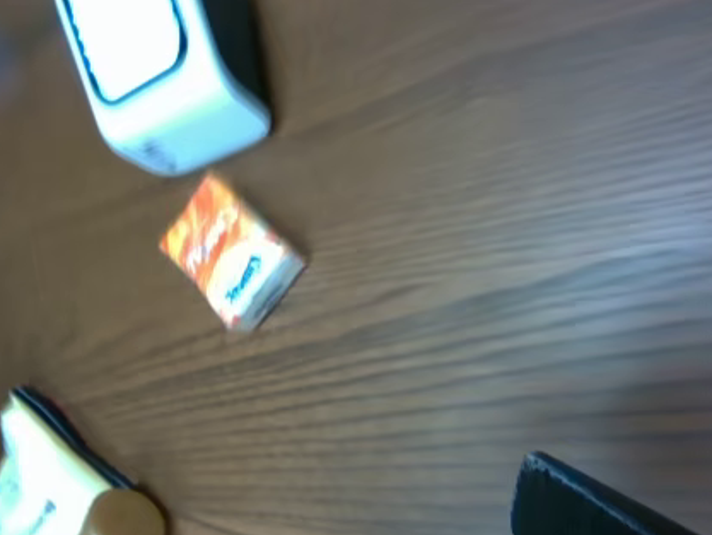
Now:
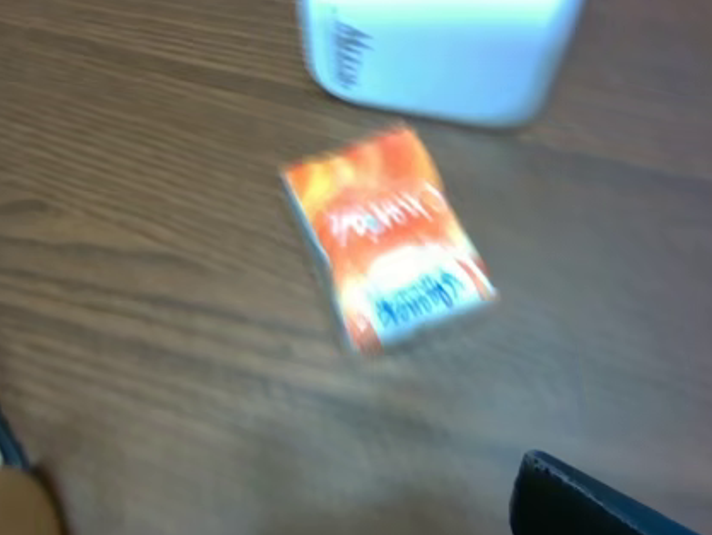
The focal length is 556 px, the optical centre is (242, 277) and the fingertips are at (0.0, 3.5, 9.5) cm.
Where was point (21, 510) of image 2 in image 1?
[130, 510]
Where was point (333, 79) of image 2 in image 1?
[165, 169]
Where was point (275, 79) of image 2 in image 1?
[147, 184]
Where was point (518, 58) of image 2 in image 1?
[229, 107]
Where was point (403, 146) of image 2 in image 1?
[205, 191]
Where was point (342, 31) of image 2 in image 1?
[141, 146]
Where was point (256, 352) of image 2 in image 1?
[209, 353]
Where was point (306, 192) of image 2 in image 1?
[171, 251]
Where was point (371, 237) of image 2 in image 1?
[205, 259]
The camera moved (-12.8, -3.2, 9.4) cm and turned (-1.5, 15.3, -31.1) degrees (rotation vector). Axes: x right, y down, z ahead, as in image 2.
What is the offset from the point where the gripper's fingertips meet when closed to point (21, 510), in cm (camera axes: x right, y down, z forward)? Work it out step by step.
Match in image 1: (130, 510)
Lens distortion: small
With the camera's turn undone = (130, 510) rotated by (1.5, -15.3, 31.1) degrees = (-147, 378)
Shift in x = -147 - 21 = -168 px
Pixels from centre = -147 - 242 = -389 px
Depth = (focal length × move right - pixels from centre × move ahead) / shift = (556 × (-12.8) - (-389) × 9.4) / (-168) = (-7116.8 - (-3656.6)) / (-168) = -3460.2 / (-168) = 20.6 cm
Right of the camera = (x - centre x) × depth / focal length = (21 - 242) × 20.6 / 556 = -8.2 cm
Down from the camera = (y - centre y) × depth / focal length = (510 - 277) × 20.6 / 556 = 8.6 cm
From the fingertips = (right, down, depth) - fingertips = (-8.2, 8.6, 20.6) - (0.0, 3.5, 9.5) = (-8.2, 5.1, 11.1) cm
Between the fingers? no
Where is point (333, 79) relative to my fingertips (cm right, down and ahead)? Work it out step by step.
Match in image 1: (165, 169)
Lens distortion: small
With the camera's turn undone = (165, 169) rotated by (1.5, -15.3, 31.1) degrees = (89, 81)
Shift in x = 89 - 333 = -244 px
Pixels from centre = 89 - 242 = -153 px
Depth = (focal length × move right - pixels from centre × move ahead) / shift = (556 × (-12.8) - (-153) × 9.4) / (-244) = (-7116.8 - (-1438.2)) / (-244) = -5678.6 / (-244) = 23.3 cm
Right of the camera = (x - centre x) × depth / focal length = (333 - 242) × 23.3 / 556 = 3.8 cm
Down from the camera = (y - centre y) × depth / focal length = (79 - 277) × 23.3 / 556 = -8.3 cm
From the fingertips = (right, down, depth) - fingertips = (3.8, -8.3, 23.3) - (0.0, 3.5, 9.5) = (3.8, -11.8, 13.8) cm
Between the fingers? no
